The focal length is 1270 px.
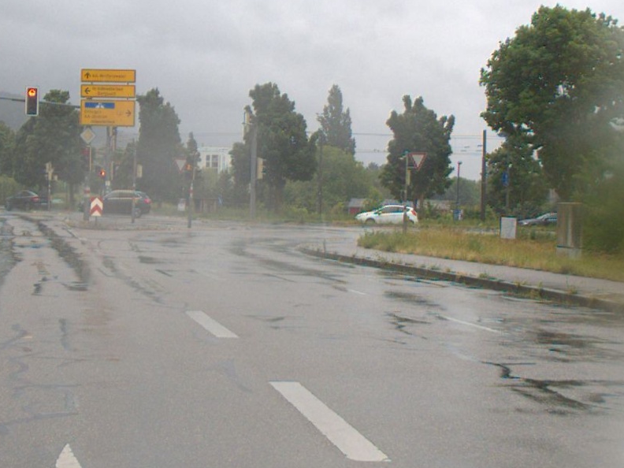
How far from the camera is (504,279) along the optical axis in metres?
24.3

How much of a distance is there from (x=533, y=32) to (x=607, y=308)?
3565 cm

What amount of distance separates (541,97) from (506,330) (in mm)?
40622

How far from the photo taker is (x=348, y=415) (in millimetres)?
8951

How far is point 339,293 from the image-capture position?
2086 centimetres

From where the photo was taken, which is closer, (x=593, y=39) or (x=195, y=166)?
(x=593, y=39)

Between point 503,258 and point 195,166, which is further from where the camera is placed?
point 195,166

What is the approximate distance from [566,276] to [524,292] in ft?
10.0

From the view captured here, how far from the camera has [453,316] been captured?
17436 mm

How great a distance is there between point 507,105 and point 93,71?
1931 cm

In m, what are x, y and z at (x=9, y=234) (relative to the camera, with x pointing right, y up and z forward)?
(-14.14, -0.03, 58.67)

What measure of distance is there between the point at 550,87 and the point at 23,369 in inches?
1850

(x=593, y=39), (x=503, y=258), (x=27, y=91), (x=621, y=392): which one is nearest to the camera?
(x=621, y=392)

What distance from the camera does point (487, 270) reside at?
2520cm

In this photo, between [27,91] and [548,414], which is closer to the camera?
[548,414]

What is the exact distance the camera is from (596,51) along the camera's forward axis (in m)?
52.4

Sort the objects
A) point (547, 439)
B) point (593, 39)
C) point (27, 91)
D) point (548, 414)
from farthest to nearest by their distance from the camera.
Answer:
point (27, 91), point (593, 39), point (548, 414), point (547, 439)

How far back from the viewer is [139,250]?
5972 cm

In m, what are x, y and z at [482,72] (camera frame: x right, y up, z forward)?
(7.33, 6.69, 55.82)

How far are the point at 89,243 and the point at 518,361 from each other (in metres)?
41.5

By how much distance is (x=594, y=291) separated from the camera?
2030cm

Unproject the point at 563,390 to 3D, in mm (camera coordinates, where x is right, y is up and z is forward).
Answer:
(2005, -1195, 10545)

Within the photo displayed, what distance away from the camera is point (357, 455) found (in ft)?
25.0
